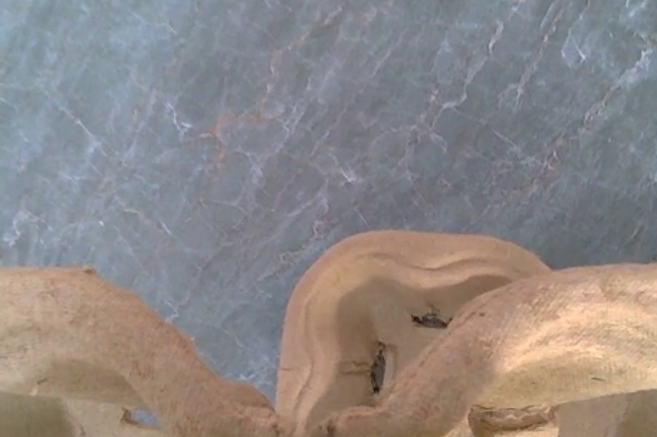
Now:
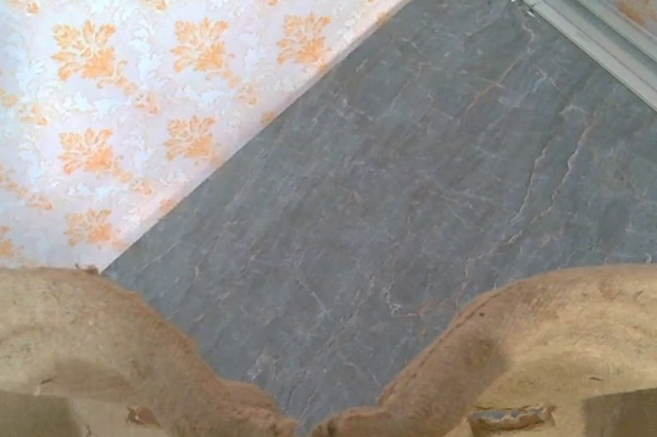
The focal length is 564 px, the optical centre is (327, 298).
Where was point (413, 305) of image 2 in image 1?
[207, 122]
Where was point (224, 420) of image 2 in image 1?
moved
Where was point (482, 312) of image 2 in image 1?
moved
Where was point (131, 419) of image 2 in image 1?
moved
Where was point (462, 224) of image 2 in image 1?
[264, 5]
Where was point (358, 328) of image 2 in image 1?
[139, 161]
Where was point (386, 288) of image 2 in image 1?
[171, 103]
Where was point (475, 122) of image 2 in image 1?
out of view
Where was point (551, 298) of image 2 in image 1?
moved
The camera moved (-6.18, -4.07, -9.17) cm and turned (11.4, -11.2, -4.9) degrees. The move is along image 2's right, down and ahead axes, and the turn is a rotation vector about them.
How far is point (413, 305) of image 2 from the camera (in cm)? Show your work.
Match in image 1: (207, 122)
Lens distortion: small
With the camera's turn undone = (207, 122) rotated by (-11.4, 11.2, 4.9) degrees = (332, 237)
Disparity in x = 332 - 413 = -81 px
Pixels from centre = 332 - 327 = 5 px
Depth = (focal length * move right - pixels from centre * move ahead) / disparity = (564 * (-6.18) - 5 * (-9.17)) / (-81) = (-3485.52 - (-45.85)) / (-81) = -3439.67 / (-81) = 42.5 cm
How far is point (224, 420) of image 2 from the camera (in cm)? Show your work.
Match in image 1: it moved, so can't triangulate
Estimated depth ~ 7.0 cm
